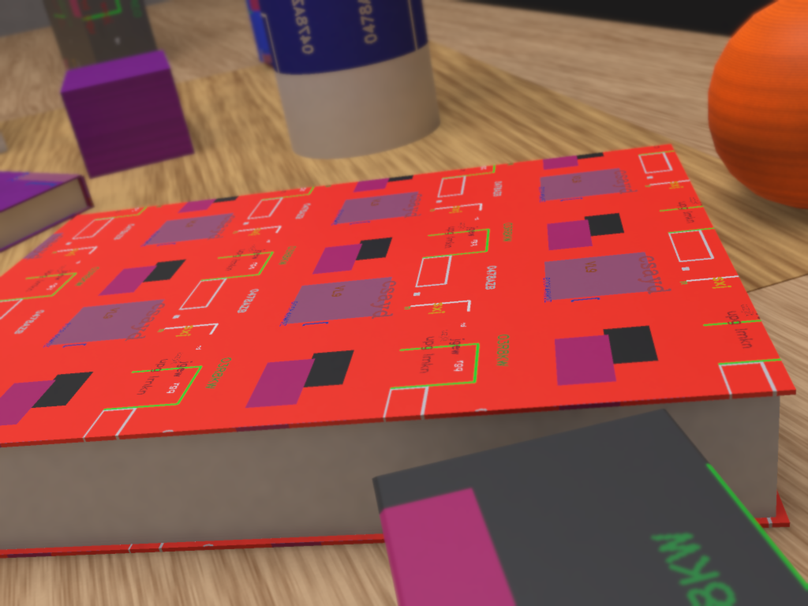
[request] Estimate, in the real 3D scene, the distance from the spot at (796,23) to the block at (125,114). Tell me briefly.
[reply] I'd say 0.321 metres.
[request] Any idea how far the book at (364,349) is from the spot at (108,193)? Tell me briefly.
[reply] ~0.282 metres
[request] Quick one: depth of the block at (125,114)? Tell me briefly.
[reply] About 0.436 metres from the camera.
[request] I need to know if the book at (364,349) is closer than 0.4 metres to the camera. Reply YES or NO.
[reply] YES
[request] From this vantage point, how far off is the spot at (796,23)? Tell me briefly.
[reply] Its depth is about 0.235 metres.
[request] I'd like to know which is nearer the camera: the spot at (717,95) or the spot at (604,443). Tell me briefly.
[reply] Closer: the spot at (604,443)
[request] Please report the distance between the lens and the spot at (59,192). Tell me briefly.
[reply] Maybe 0.382 metres.
